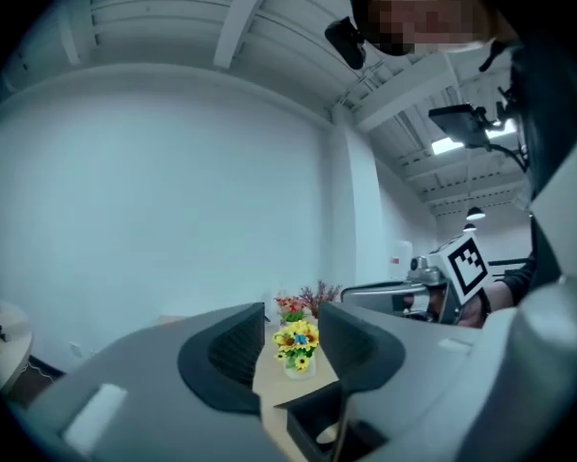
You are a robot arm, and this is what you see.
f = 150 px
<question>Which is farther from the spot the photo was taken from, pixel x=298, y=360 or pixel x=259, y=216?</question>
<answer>Pixel x=259, y=216.</answer>
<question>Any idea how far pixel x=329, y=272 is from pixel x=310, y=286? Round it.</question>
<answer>About 25 cm.</answer>
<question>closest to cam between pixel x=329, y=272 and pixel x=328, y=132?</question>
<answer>Pixel x=329, y=272.</answer>
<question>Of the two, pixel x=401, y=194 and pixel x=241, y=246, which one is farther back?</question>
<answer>Pixel x=401, y=194.</answer>
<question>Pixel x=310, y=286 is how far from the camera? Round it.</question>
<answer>About 116 cm.</answer>
